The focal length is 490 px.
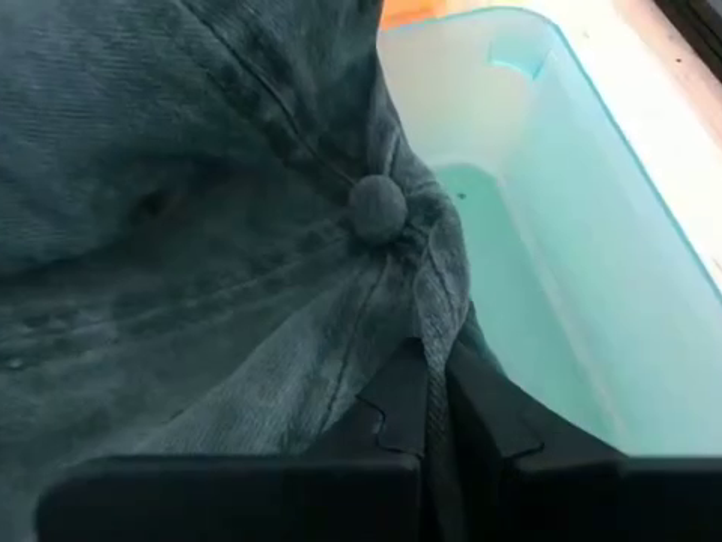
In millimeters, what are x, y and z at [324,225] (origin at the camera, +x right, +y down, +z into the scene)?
(-9, -11, 122)

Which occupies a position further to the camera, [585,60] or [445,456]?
[585,60]

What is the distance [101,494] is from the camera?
0.04 m

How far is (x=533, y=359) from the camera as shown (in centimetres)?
17.9

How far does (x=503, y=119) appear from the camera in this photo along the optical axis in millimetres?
199

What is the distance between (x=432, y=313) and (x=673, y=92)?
215mm

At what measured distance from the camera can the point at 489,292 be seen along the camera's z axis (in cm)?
19.1

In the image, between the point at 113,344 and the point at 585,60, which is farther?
the point at 585,60

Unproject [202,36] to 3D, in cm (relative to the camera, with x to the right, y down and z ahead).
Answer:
(-3.1, -4.6, 9.6)

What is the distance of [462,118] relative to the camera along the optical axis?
0.658ft

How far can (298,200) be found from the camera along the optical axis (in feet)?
0.40

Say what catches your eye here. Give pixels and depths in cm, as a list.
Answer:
- cap (121, 225): 12.0 cm
- top button (379, 207): 10.8 cm

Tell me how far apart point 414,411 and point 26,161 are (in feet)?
0.31

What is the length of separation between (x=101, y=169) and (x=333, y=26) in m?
0.06

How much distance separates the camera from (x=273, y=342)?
0.11 metres

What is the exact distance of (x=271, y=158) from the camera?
11.8 centimetres

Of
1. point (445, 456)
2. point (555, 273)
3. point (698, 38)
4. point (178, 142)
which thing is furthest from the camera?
point (698, 38)
